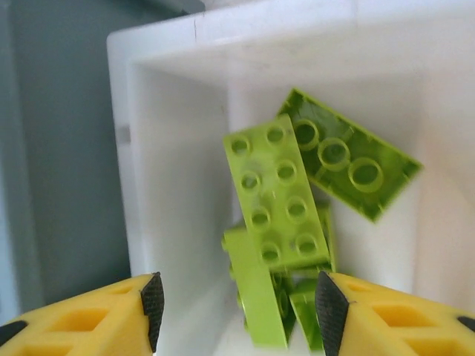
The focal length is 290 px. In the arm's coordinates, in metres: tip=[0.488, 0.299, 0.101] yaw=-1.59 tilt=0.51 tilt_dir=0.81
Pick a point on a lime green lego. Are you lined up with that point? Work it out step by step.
Lime green lego: pixel (357, 167)
Spot straight below the gripper: (271, 248)
Offset right in the image ~ 0.033 m
Offset up in the image ~ 0.035 m
Image right, in the arm's axes = (cos(yaw), sin(yaw)) = (cos(-1.59), sin(-1.59)) = (-0.019, -1.000)
Image up, in the arm's axes = (-sin(yaw), cos(yaw)) = (1.000, -0.019)
Move = offset right * image right + offset up * image up = 0.033 * (-0.019, -1.000) + 0.035 * (1.000, -0.019) = (0.034, -0.034) m
Target = tip + move = (0.488, 0.299) + (0.034, -0.034) = (0.522, 0.265) m
Length of the move = sqrt(0.034**2 + (-0.034)**2) = 0.048 m
Lined up (within 0.02 m)? 0.048 >= 0.02, so no
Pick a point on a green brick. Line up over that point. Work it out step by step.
Green brick: pixel (264, 292)
Spot straight below the gripper: (271, 248)
Offset right in the image ~ -0.006 m
Offset up in the image ~ -0.028 m
Image right, in the arm's axes = (cos(yaw), sin(yaw)) = (cos(-1.59), sin(-1.59)) = (-0.019, -1.000)
Image up, in the arm's axes = (-sin(yaw), cos(yaw)) = (1.000, -0.019)
Move = offset right * image right + offset up * image up = -0.006 * (-0.019, -1.000) + (-0.028) * (1.000, -0.019) = (-0.028, 0.007) m
Target = tip + move = (0.488, 0.299) + (-0.028, 0.007) = (0.460, 0.306) m
Length of the move = sqrt((-0.028)**2 + 0.007**2) = 0.029 m
Lined up already (within 0.02 m)? 0.029 >= 0.02, so no
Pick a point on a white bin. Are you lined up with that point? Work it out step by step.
White bin: pixel (280, 44)
Spot straight below the gripper: (271, 248)
Offset right in the image ~ 0.011 m
Offset up in the image ~ 0.075 m
Image right, in the arm's axes = (cos(yaw), sin(yaw)) = (cos(-1.59), sin(-1.59)) = (-0.019, -1.000)
Image up, in the arm's axes = (-sin(yaw), cos(yaw)) = (1.000, -0.019)
Move = offset right * image right + offset up * image up = 0.011 * (-0.019, -1.000) + 0.075 * (1.000, -0.019) = (0.075, -0.012) m
Target = tip + move = (0.488, 0.299) + (0.075, -0.012) = (0.563, 0.287) m
Length of the move = sqrt(0.075**2 + (-0.012)**2) = 0.076 m
Lined up (within 0.02 m)? 0.076 >= 0.02, so no
